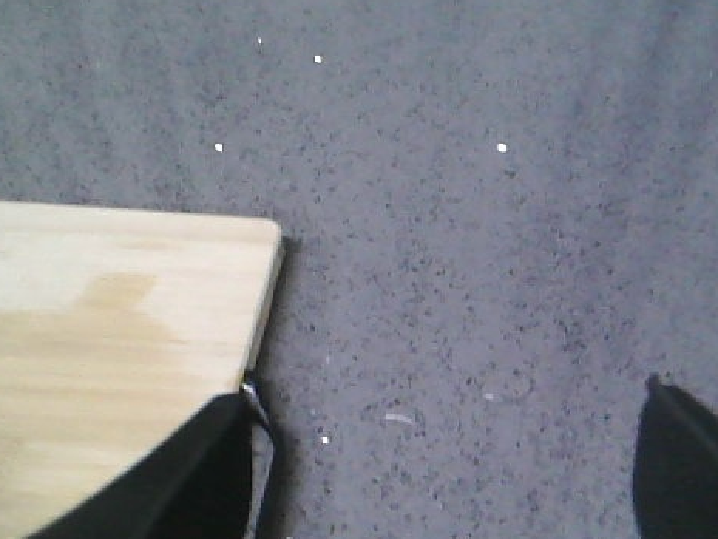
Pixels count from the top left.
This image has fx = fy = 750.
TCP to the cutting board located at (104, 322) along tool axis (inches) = 6.7
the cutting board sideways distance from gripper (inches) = left: 5.3
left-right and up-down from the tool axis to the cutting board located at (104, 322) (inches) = left: 5.3, down: 2.6
